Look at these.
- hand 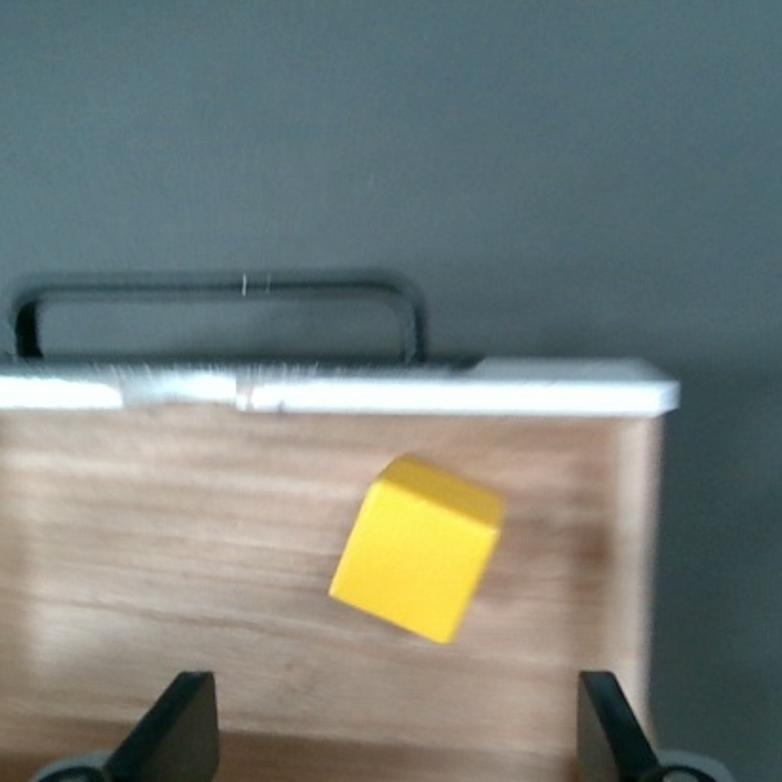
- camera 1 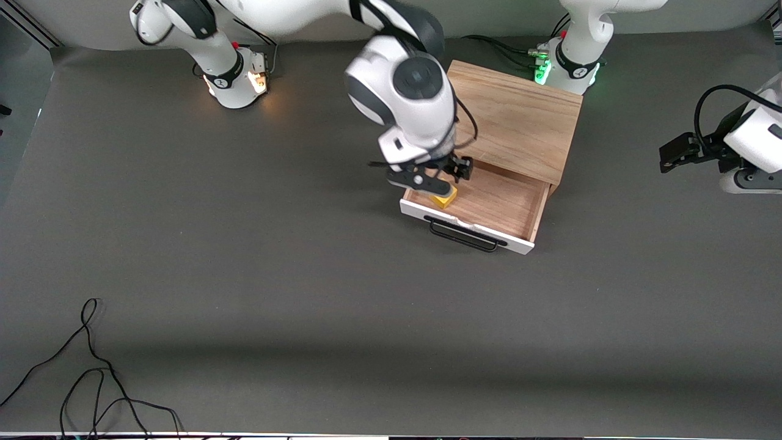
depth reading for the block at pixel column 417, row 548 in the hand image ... 0.265 meters.
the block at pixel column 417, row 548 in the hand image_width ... 0.049 meters.
